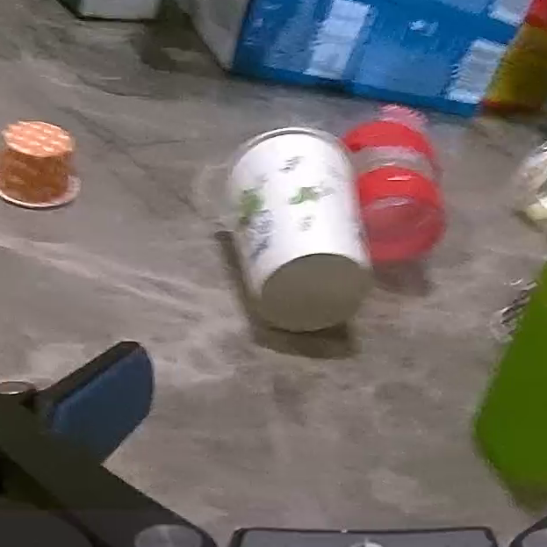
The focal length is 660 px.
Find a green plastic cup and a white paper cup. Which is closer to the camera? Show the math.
Green plastic cup: pixel (533, 437), depth: about 24.9 cm
White paper cup: pixel (289, 191), depth: about 29.2 cm
Depths: 24.9 < 29.2
Closer to the camera: green plastic cup
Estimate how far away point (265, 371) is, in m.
0.267
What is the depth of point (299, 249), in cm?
27.0
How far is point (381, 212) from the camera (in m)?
0.346
